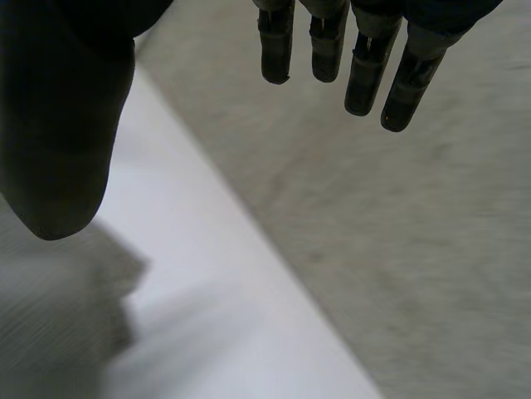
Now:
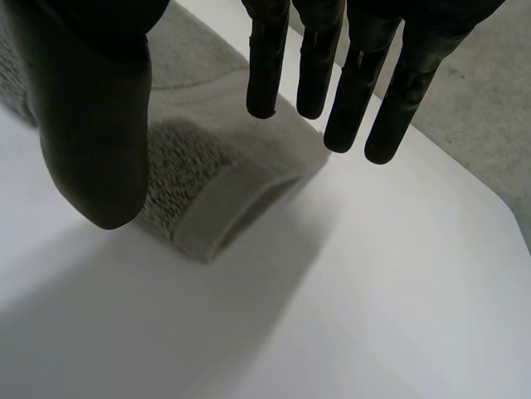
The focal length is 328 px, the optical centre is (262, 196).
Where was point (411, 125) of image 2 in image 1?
[348, 355]
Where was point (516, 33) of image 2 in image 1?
[434, 311]
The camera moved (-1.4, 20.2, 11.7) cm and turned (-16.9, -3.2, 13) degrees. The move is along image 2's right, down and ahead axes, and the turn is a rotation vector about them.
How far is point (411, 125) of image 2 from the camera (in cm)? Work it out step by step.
Match in image 1: (348, 355)
Lens distortion: small
With the camera's turn undone = (348, 355) rotated by (16.9, 3.2, -13) degrees = (381, 227)
Shift in y = 227 − 125 = 102 px
Pixels from centre = 227 − 196 = 31 px
Depth = (focal length × move down − pixels from centre × move ahead) ÷ shift = (328 × 20.2 − 31 × 11.7) ÷ 102 = (6625.6 − 362.7) ÷ 102 = 6262.9 ÷ 102 = 61.4 cm
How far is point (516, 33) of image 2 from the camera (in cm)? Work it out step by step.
Match in image 1: (434, 311)
Lens distortion: small
With the camera's turn undone = (434, 311) rotated by (16.9, 3.2, -13) degrees = (461, 170)
Shift in y = 170 − 33 = 137 px
Pixels from centre = 170 − 196 = -26 px
Depth = (focal length × move down − pixels from centre × move ahead) ÷ shift = (328 × 20.2 − (-26) × 11.7) ÷ 137 = (6625.6 − (-304.2)) ÷ 137 = 6929.8 ÷ 137 = 50.6 cm
